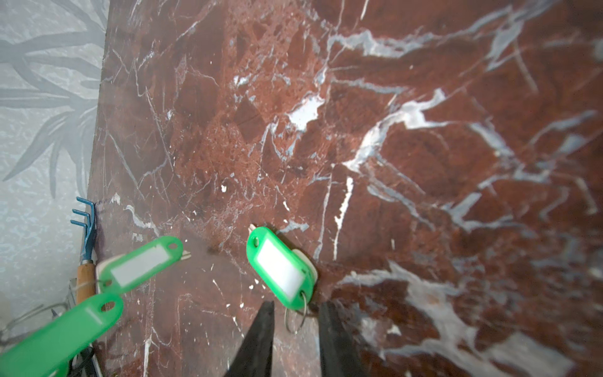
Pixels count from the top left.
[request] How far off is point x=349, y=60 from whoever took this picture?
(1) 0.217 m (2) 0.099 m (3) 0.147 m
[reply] 2
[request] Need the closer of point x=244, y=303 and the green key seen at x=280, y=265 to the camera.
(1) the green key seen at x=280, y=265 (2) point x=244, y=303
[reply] 1
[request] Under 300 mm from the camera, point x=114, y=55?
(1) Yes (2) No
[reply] 2
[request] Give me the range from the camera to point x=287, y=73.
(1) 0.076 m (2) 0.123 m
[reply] 2
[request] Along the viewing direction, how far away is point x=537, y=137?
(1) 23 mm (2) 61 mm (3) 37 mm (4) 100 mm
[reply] 2
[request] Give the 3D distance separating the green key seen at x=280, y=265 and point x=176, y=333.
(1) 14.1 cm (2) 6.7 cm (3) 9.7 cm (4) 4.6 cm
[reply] 1
